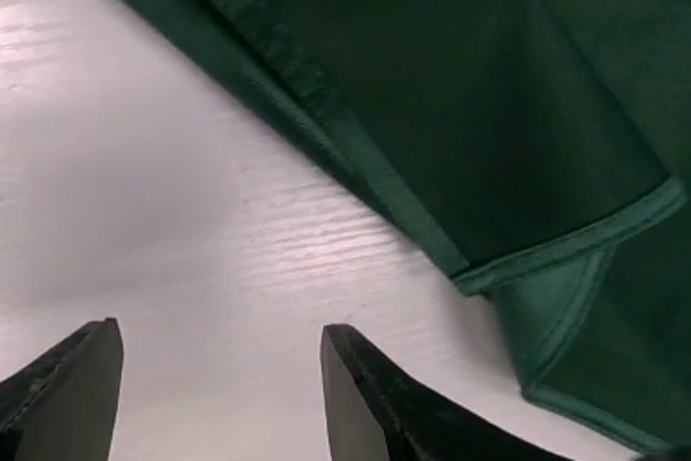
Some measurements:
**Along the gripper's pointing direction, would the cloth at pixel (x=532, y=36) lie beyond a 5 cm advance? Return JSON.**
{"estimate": true}

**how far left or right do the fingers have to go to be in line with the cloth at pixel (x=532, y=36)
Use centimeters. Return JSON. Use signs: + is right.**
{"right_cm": 8.1}

